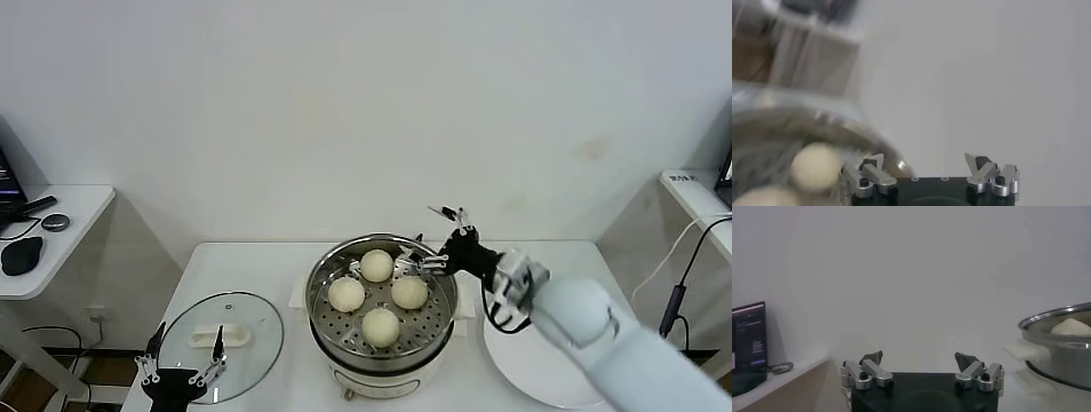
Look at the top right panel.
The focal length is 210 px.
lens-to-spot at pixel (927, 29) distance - 64.6 centimeters
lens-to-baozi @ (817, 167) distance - 31.9 centimeters
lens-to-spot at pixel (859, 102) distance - 86.1 centimeters
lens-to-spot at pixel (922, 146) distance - 59.4 centimeters
